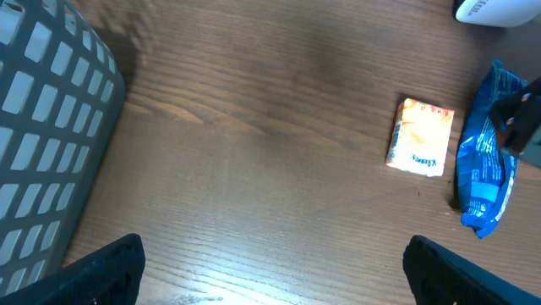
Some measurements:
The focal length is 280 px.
<question>Relative to where the hand is now, is the blue packet left or right? Use a full sentence.</question>
<answer>The blue packet is positioned to the gripper's right.</answer>
<question>How far is the blue packet from where the picture was taken? Use a full sentence.</question>
<answer>In this image, the depth of the blue packet is roughly 11.5 in.</answer>
